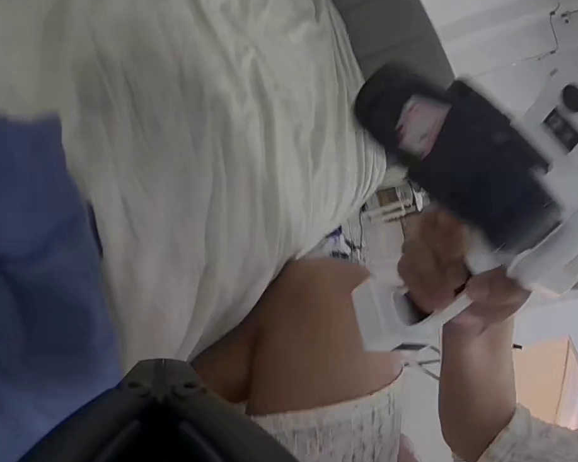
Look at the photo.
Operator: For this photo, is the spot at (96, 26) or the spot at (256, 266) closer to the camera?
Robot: Closer: the spot at (96, 26)
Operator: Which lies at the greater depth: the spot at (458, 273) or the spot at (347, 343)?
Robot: The spot at (347, 343) sits farther back.
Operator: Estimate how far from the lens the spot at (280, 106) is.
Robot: That's 48.4 cm.
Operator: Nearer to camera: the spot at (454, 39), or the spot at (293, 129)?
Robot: The closer one is the spot at (293, 129).
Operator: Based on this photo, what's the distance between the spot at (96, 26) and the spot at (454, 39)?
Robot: Roughly 418.4 cm in a straight line.
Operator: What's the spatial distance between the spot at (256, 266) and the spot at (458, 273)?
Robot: approx 19.4 cm
